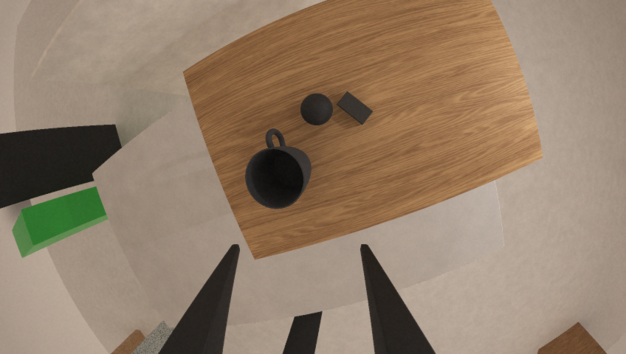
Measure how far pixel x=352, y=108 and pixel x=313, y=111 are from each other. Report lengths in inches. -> 3
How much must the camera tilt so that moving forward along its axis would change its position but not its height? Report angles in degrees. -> 77
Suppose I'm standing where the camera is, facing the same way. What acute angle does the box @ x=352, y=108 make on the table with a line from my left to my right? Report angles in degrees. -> 38
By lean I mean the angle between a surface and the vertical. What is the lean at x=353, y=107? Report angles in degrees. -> 90
